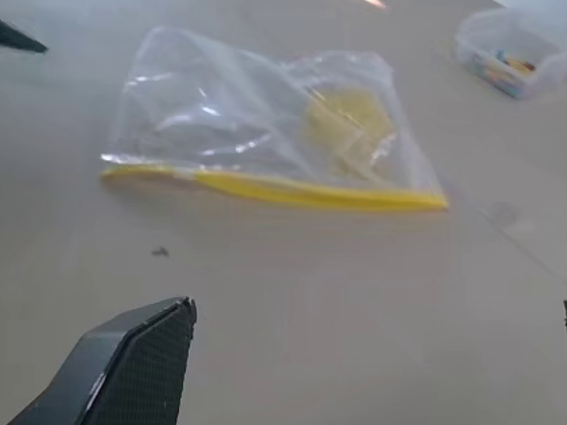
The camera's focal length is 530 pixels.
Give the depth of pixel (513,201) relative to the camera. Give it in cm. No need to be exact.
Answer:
37 centimetres.
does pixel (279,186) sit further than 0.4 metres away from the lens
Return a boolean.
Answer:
false
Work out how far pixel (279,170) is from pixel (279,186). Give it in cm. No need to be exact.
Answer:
~2 centimetres
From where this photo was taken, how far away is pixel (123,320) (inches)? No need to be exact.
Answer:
Pixel (123,320) sits about 3 inches away.
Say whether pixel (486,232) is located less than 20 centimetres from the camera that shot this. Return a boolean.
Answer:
false
